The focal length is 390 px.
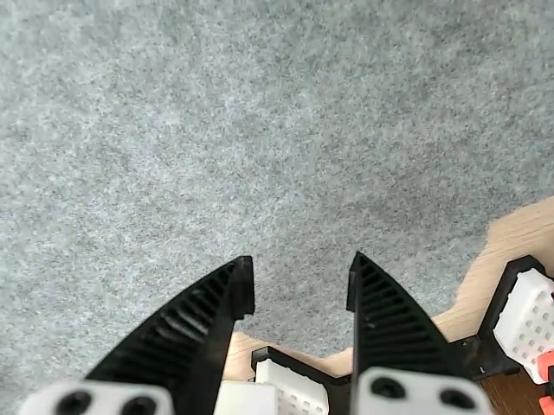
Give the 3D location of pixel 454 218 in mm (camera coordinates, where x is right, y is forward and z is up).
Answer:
(103, 217, -8)

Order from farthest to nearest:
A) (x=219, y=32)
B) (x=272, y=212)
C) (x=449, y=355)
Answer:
(x=272, y=212) > (x=219, y=32) > (x=449, y=355)

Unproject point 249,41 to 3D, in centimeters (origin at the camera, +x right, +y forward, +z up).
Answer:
(-0.8, 17.7, 7.3)

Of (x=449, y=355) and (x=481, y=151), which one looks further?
(x=481, y=151)

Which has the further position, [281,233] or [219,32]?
[281,233]

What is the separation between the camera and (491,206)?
0.700 ft

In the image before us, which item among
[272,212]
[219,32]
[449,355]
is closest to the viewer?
[449,355]

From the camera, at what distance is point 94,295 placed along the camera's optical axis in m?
0.247

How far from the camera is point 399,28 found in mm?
174

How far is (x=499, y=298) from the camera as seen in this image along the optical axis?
23.1 centimetres

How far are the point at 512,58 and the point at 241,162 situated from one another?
0.135 m

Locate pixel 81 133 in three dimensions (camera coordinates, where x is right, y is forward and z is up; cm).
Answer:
(-9.3, 20.0, 3.5)

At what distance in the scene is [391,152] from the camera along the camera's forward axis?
0.200 meters

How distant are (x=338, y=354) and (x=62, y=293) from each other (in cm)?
18.3

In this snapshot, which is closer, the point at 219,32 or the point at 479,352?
the point at 219,32

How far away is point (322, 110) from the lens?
0.628 ft

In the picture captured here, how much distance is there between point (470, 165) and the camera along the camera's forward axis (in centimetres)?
20.3

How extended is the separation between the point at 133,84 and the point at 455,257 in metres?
0.198

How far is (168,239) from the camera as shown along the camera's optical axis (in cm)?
22.8

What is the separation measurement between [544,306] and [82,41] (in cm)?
26.5

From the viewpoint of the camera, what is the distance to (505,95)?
0.186 m

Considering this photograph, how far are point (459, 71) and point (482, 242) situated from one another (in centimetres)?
9.9

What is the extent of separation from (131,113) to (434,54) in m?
0.145
